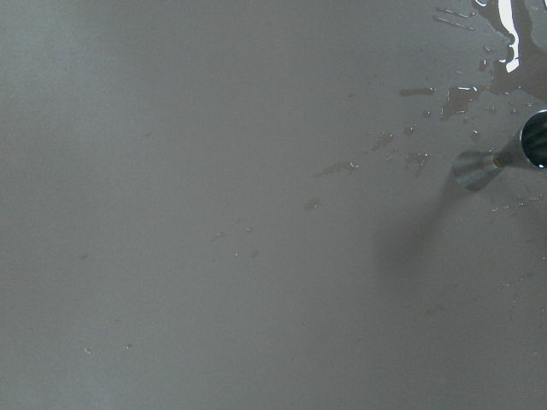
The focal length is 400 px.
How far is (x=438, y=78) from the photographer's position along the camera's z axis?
1.351 ft

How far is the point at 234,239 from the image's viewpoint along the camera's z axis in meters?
0.394

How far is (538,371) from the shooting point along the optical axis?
1.281 feet

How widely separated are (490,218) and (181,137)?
322mm

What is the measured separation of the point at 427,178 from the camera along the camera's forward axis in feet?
1.323

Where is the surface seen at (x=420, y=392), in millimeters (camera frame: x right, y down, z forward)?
(143, 181, 386)

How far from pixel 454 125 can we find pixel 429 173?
0.057 metres

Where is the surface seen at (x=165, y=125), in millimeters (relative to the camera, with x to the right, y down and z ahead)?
(-110, -82, 402)

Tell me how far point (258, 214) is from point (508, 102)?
285 millimetres

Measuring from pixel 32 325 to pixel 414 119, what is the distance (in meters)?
0.430

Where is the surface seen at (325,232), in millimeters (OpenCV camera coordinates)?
(51, 25, 397)

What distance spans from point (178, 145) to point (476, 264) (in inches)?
12.68

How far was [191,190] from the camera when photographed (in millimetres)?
397

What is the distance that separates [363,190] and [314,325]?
142 millimetres

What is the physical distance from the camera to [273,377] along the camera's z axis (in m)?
0.384

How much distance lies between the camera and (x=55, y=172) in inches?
15.57

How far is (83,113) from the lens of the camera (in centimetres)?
40.1

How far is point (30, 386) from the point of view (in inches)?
14.89
